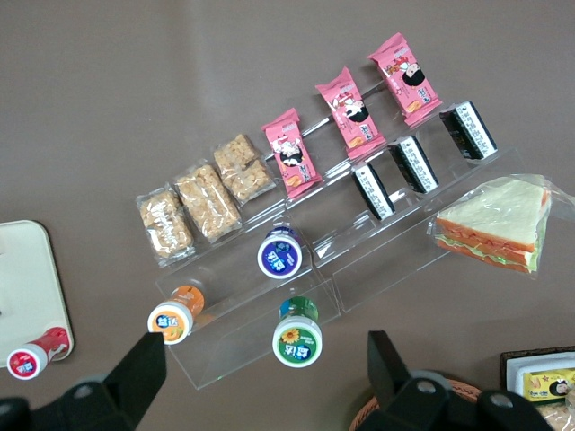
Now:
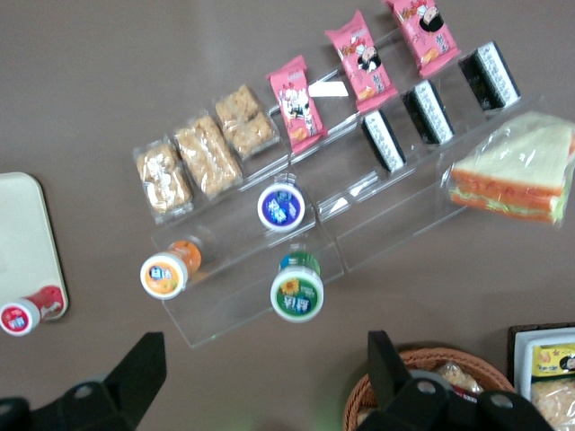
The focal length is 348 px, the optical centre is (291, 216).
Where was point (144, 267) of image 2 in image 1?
[151, 315]
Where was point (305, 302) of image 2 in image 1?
[305, 350]
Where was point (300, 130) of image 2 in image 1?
[295, 178]
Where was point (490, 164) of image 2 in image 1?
[471, 216]
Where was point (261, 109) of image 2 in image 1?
[258, 156]
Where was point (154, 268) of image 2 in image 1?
[160, 317]
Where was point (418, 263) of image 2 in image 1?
[411, 296]
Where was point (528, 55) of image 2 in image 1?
[504, 100]
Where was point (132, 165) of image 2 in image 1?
[135, 211]
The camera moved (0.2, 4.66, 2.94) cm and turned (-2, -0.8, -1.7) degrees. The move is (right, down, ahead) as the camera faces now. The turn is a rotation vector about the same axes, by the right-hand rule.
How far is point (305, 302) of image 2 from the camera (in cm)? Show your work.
Match in image 1: (305, 350)
Lens distortion: small
With the camera's turn undone = (305, 350) rotated by (2, 0.8, 1.7) degrees = (306, 337)
Disparity in y = 337 - 302 = 35 px
Pixels from centre = 337 - 216 = 121 px
Depth = (focal length * move down - pixels from centre * move ahead) / disparity = (348 * 4.66 - 121 * 2.94) / 35 = (1621.68 - 355.74) / 35 = 1265.94 / 35 = 36.2 cm
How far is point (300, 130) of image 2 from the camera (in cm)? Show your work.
Match in image 1: (295, 178)
Lens distortion: small
With the camera's turn undone = (295, 178) rotated by (2, 0.8, 1.7) degrees = (301, 166)
Disparity in y = 166 - 130 = 36 px
Pixels from centre = 166 - 216 = -50 px
Depth = (focal length * move down - pixels from centre * move ahead) / disparity = (348 * 4.66 - (-50) * 2.94) / 36 = (1621.68 - (-147)) / 36 = 1768.68 / 36 = 49.1 cm
